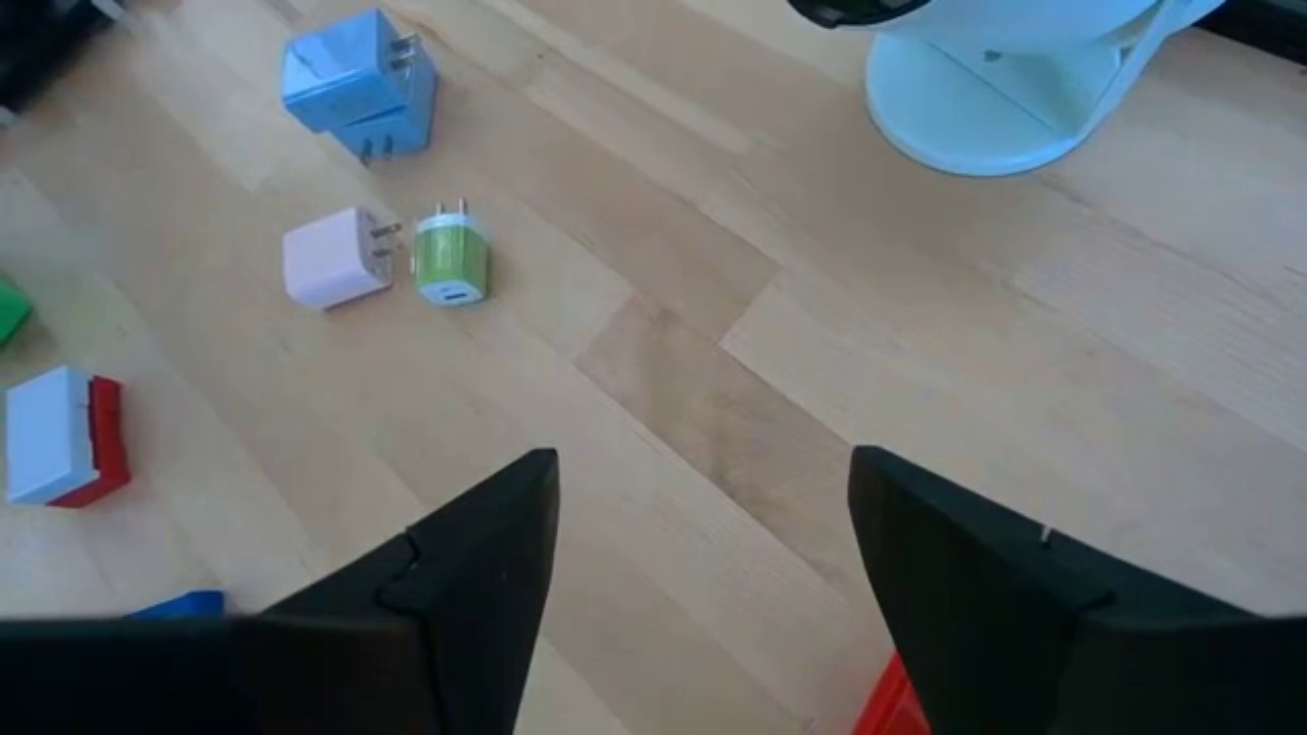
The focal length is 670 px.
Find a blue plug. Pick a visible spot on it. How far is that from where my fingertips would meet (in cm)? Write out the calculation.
Where the fingertips would meet: pixel (717, 478), depth ~ 10.9 cm
Blue plug: pixel (358, 82), depth ~ 32.3 cm
Ahead = object depth - fingertip depth = 32.3 - 10.9 = 21.4 cm
Right of the fingertips ~ -15.4 cm
Down from the fingertips ~ -15.7 cm
Straight-line distance = sqrt(ahead**2 + right**2 + down**2) = sqrt(21.4**2 + (-15.4)**2 + (-15.7)**2) = 30.7 cm
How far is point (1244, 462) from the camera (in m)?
0.23
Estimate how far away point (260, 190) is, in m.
0.39
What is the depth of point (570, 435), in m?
0.30
